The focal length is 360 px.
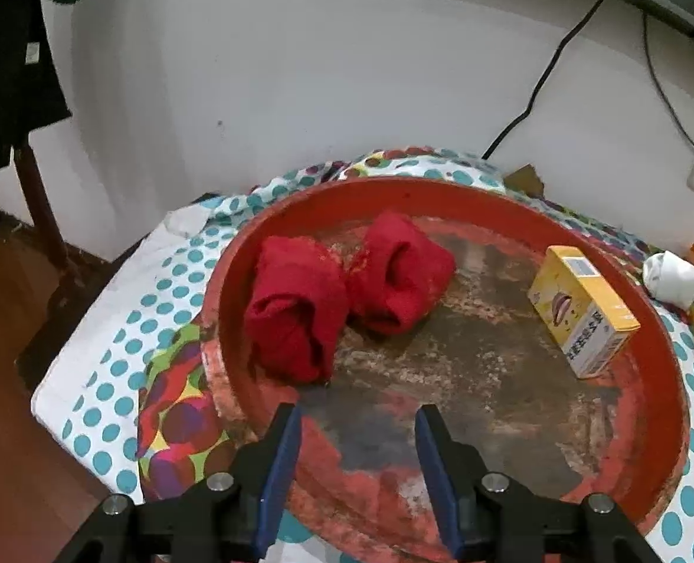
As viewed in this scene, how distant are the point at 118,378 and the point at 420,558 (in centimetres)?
36.6

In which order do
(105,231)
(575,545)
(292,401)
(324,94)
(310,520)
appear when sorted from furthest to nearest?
(105,231) > (324,94) > (292,401) > (310,520) > (575,545)

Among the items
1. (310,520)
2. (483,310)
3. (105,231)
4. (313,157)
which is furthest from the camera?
(105,231)

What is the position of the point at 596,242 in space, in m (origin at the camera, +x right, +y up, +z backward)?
(0.303, 0.055, -0.365)

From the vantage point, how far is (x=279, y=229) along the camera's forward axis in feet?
0.855

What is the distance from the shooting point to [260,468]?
0.078 m

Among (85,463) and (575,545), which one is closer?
(575,545)

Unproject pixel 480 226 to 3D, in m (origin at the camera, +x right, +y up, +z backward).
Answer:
(0.129, 0.056, -0.334)

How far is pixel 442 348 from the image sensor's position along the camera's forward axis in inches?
8.51

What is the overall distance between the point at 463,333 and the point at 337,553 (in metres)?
0.156

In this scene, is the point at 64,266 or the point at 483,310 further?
the point at 64,266

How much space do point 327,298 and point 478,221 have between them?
0.224m

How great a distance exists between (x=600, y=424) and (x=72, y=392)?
48.9 centimetres

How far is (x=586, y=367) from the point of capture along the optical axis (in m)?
0.197

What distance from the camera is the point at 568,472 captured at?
15.1cm

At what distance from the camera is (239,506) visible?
0.067 m

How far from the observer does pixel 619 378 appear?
0.670 feet

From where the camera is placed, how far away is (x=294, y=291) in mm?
161

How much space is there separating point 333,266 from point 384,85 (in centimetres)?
36.3

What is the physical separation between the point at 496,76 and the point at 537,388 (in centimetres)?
38.2

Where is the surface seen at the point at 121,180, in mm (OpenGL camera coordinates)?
(-570, 268, -768)

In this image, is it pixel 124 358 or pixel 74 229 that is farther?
pixel 74 229

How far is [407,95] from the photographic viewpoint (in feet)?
1.446
